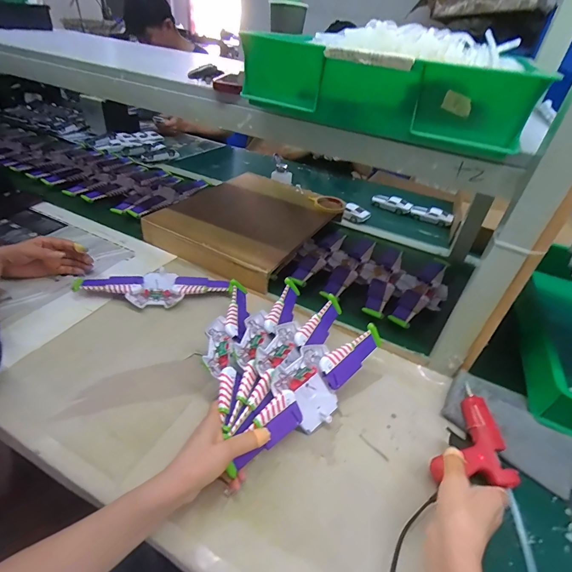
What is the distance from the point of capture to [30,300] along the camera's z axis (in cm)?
62.3

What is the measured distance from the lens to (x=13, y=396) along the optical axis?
475mm

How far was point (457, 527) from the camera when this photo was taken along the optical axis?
312mm

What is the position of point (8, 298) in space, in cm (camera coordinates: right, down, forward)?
(-50.5, 2.3, 61.5)

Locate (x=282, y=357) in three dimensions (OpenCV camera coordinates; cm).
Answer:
(-0.5, 10.6, 50.2)

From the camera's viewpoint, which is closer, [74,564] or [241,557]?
[74,564]

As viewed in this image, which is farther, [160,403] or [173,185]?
[173,185]

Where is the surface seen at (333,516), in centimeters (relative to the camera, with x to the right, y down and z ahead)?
(5.7, 27.9, 40.9)

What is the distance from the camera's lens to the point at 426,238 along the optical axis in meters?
1.01

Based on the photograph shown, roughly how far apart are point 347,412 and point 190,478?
0.25m

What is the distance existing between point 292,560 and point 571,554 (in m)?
0.33

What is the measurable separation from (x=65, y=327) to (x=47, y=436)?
206 millimetres

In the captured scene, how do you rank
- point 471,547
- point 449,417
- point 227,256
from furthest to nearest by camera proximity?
1. point 227,256
2. point 449,417
3. point 471,547

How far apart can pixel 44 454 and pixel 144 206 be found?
665mm

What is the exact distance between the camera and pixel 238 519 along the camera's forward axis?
0.40 m

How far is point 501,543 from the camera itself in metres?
0.42

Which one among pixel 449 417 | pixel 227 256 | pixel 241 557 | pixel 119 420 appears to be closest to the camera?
pixel 241 557

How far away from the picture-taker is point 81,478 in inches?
16.13

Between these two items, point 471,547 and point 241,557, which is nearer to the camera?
point 471,547

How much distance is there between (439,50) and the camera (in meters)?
0.45

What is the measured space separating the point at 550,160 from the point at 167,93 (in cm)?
60.0

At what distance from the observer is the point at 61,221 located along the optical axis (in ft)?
2.75

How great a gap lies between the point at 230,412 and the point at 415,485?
0.26m
